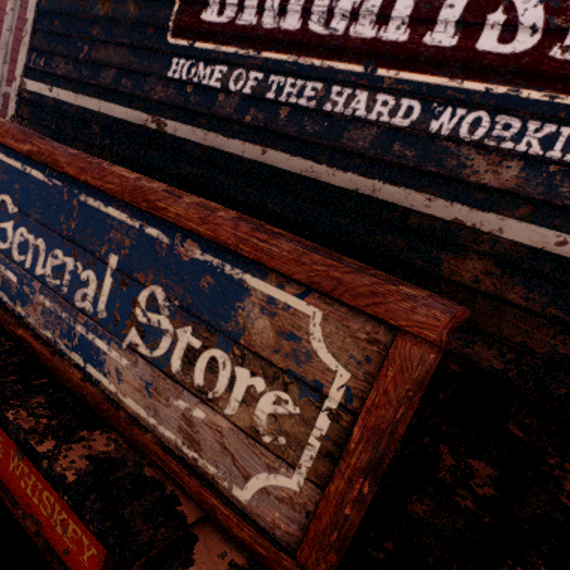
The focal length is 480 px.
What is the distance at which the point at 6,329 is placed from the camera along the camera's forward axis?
2095 millimetres

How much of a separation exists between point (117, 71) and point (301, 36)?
213 cm

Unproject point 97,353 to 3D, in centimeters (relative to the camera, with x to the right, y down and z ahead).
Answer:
(-73, 27, 178)

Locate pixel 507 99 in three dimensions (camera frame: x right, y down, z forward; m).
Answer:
(1.24, -1.03, 2.99)

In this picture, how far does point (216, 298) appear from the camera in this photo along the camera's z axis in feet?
4.87

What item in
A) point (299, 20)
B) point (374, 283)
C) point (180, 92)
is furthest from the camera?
point (180, 92)

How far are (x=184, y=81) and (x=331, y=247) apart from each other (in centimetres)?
211

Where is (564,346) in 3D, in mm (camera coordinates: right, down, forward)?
(1488, 350, 2765)

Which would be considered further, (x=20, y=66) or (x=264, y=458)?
(x=20, y=66)

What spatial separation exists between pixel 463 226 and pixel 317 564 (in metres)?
2.33

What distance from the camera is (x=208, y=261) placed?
1505 mm

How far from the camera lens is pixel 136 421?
164cm

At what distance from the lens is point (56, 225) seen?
1.95m

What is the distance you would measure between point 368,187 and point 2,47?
10261 mm

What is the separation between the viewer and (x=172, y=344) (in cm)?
157

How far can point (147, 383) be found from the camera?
1630 millimetres

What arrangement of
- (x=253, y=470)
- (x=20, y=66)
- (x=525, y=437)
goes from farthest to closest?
(x=20, y=66) > (x=525, y=437) > (x=253, y=470)

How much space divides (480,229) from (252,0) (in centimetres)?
256

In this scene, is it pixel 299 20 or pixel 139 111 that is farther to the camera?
pixel 139 111

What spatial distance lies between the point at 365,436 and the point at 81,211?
4.54ft

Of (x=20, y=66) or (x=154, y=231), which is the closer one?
(x=154, y=231)

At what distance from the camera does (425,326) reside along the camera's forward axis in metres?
1.13

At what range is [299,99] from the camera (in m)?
3.69
